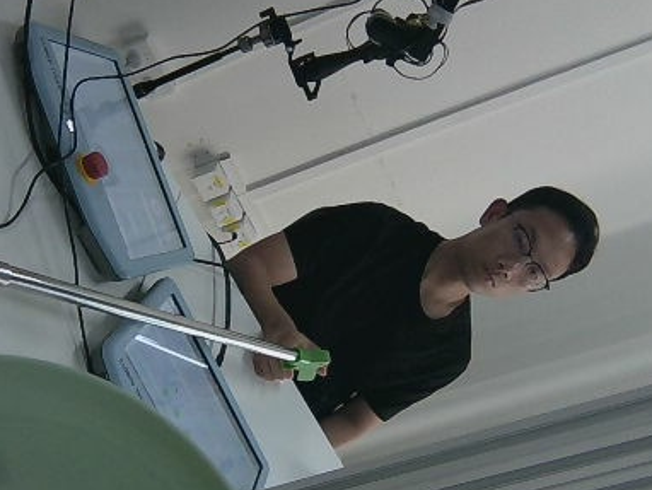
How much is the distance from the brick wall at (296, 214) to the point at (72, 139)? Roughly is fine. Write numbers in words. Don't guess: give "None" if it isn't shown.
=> None
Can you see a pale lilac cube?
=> no
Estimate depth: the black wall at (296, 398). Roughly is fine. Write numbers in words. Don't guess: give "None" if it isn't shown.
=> None
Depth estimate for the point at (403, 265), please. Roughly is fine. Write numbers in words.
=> five feet
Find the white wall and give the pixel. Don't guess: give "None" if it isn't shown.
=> (635, 125)
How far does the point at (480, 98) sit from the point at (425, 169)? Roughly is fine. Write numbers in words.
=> one foot
